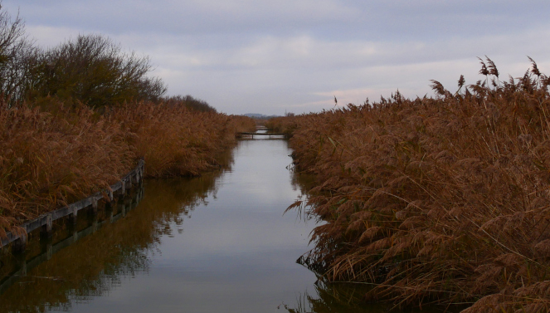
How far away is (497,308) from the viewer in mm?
3674

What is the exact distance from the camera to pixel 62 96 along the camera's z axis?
16501 millimetres

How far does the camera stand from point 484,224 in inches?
146

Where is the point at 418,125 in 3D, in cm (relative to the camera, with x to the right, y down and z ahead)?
(171, -37, 664)

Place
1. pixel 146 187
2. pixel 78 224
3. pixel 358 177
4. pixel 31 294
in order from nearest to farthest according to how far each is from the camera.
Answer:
1. pixel 31 294
2. pixel 358 177
3. pixel 78 224
4. pixel 146 187

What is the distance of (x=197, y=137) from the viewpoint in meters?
19.0

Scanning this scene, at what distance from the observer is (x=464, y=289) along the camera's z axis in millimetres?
5249

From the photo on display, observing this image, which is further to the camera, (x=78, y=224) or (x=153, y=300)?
(x=78, y=224)

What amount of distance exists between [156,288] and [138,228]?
3.49 metres

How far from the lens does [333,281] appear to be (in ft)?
21.2

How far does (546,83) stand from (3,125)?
22.8 ft

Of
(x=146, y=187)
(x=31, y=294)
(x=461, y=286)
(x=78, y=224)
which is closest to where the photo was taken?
(x=461, y=286)

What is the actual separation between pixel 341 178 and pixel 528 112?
3230 millimetres

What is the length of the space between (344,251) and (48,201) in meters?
4.66

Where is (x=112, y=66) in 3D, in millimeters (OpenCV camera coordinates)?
(-7786, -4290, 26532)

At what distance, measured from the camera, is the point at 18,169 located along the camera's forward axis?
8015 millimetres

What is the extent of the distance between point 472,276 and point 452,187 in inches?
36.0

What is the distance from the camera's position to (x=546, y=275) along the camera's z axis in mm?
4078

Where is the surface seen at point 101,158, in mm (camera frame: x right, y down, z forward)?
(-3229, 46, 10322)

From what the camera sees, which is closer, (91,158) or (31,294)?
(31,294)

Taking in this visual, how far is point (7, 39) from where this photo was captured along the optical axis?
18961 mm

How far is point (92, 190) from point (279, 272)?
4.92 metres

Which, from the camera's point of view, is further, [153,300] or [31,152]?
[31,152]
